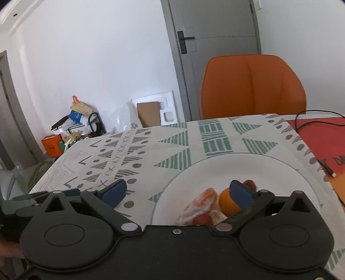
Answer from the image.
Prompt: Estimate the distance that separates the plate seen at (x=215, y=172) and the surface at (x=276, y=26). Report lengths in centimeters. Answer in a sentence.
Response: The surface at (x=276, y=26) lies at a distance from the plate seen at (x=215, y=172) of about 131.3 centimeters.

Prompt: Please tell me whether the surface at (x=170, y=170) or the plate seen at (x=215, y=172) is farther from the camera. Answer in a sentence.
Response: Looking at the surface at (x=170, y=170) and the plate seen at (x=215, y=172), the one further back is the surface at (x=170, y=170).

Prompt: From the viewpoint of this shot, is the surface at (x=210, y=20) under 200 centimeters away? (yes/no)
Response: yes

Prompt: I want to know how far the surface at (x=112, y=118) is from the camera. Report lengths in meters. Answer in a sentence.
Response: From the viewpoint of this photo, the surface at (x=112, y=118) is 1.634 meters away.

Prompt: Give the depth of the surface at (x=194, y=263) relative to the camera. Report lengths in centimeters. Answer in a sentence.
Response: Seen from the camera, the surface at (x=194, y=263) lies at a depth of 3.9 centimeters.

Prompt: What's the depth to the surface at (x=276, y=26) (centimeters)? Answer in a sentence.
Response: The surface at (x=276, y=26) has a depth from the camera of 81.9 centimeters.

